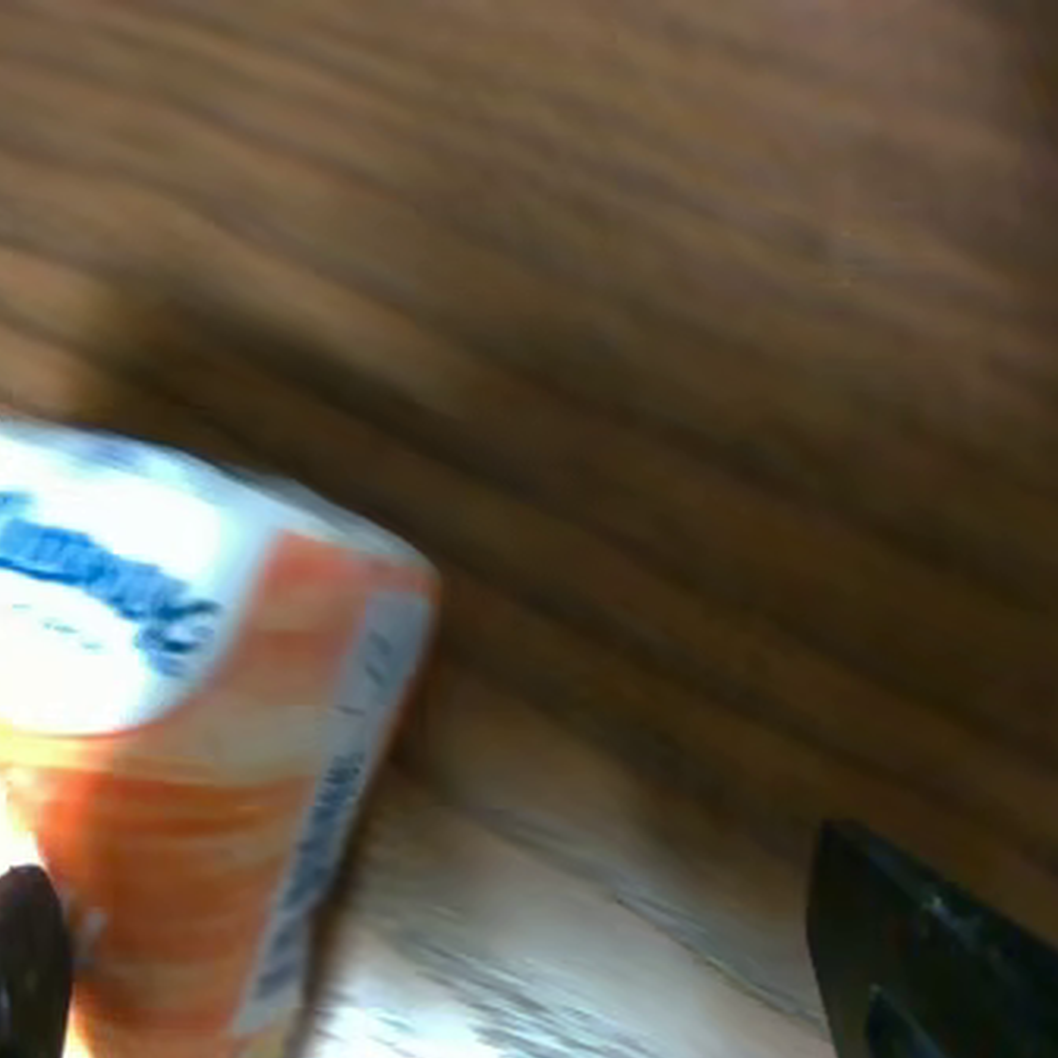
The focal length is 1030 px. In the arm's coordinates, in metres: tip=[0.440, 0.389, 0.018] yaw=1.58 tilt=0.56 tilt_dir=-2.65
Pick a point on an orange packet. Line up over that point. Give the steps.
Orange packet: at (140, 628)
Where the gripper would land: (465, 874)
Gap right in the image: about -0.022 m
Gap up in the image: about 0.029 m
Image right, in the arm's axes = (cos(yaw), sin(yaw)) = (cos(1.58), sin(1.58)) = (-0.009, 1.000)
Image up, in the arm's axes = (-sin(yaw), cos(yaw)) = (-1.000, -0.009)
Move = gap right * image right + gap up * image up = -0.022 * (-0.009, 1.000) + 0.029 * (-1.000, -0.009) = (-0.029, -0.022) m
Target = tip + move = (0.440, 0.389) + (-0.029, -0.022) = (0.411, 0.367) m
Distance to move = sqrt((-0.029)^2 + (-0.022)^2) = 0.036 m
Lined up to begin with (within 0.02 m)? 0.036 >= 0.02, so no
